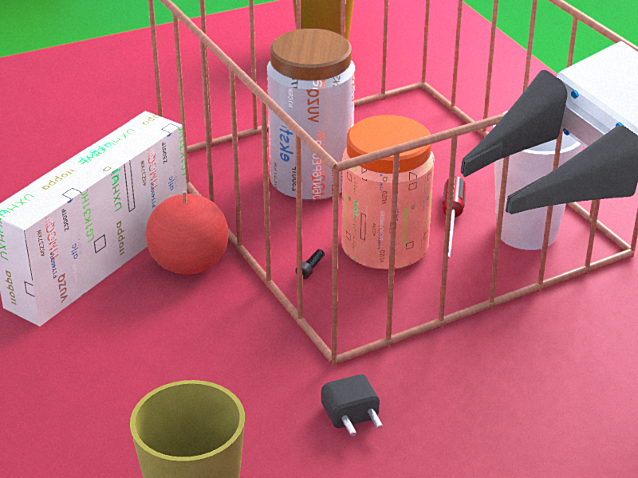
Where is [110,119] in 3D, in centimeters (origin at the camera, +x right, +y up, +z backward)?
(-19.6, 11.2, -119.1)

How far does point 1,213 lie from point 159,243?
0.12m

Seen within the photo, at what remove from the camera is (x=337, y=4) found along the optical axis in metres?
1.24

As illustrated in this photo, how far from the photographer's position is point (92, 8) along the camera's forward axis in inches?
132.74

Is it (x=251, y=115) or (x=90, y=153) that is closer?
(x=90, y=153)

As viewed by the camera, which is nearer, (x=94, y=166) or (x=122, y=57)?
(x=94, y=166)

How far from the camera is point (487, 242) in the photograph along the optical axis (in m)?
1.03

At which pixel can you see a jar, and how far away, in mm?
(376, 191), 954 mm

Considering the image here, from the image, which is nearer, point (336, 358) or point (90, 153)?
point (336, 358)

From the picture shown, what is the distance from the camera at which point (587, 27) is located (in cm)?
328.4

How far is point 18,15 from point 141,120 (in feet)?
8.07

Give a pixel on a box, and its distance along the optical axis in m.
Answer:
(87,216), 0.949 m

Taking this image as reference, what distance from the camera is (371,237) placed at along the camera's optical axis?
3.218 feet

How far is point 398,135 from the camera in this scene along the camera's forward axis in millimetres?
964

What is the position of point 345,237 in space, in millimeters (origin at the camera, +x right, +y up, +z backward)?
(21, 2, -1004)

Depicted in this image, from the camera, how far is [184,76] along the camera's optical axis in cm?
125.8

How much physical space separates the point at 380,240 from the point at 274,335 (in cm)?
11.5

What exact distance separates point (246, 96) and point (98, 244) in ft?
1.01

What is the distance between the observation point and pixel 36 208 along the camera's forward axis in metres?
0.92
